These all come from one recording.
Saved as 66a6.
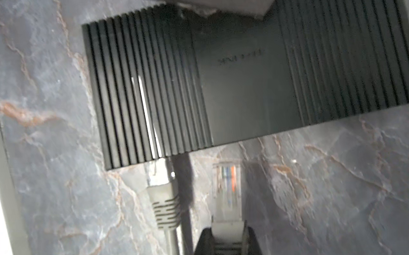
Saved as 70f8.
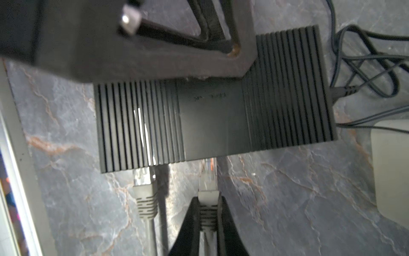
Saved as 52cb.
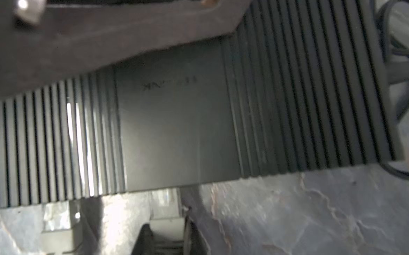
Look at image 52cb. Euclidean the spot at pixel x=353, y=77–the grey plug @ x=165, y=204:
78 mm
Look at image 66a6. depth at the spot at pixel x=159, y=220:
112 mm
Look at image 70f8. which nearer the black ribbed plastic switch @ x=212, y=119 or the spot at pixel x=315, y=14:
the black ribbed plastic switch @ x=212, y=119
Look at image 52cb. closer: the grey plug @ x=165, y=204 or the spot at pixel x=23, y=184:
the spot at pixel x=23, y=184
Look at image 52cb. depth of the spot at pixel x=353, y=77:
82 mm
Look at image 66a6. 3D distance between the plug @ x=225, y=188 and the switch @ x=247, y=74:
48 mm
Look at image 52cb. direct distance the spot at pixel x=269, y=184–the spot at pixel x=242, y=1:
71 mm
